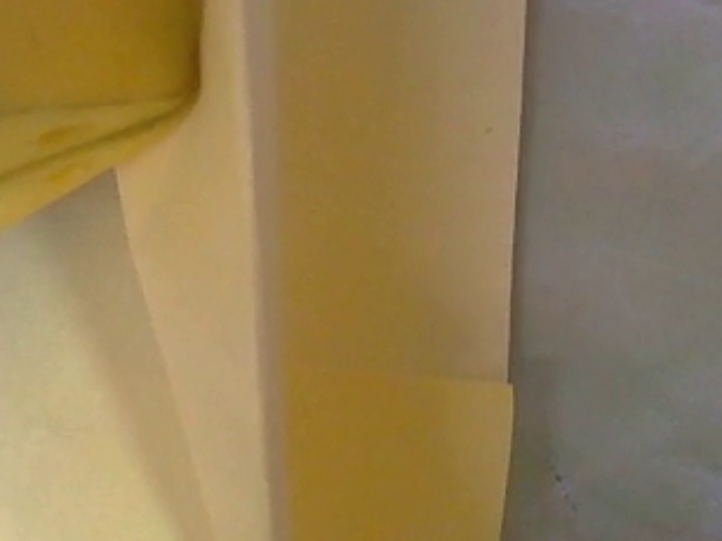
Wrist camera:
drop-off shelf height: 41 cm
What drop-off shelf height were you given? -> The drop-off shelf height given is 41 cm.
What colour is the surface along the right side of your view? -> The surface along the right side is grey.
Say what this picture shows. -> It shows a close-up of tan and yellow paper-like pieces beside a grey surface, with part of a yellow object in the upper left corner.
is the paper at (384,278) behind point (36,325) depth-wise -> No.
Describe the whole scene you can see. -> A tan, paper-like strip with a raised edge or fold runs up the middle of the view, with a yellower piece at its lower end. A yellow object with a rounded corner pokes in at the top left. A plain grey surface fills the right side, and a paler surface shows at the lower left.
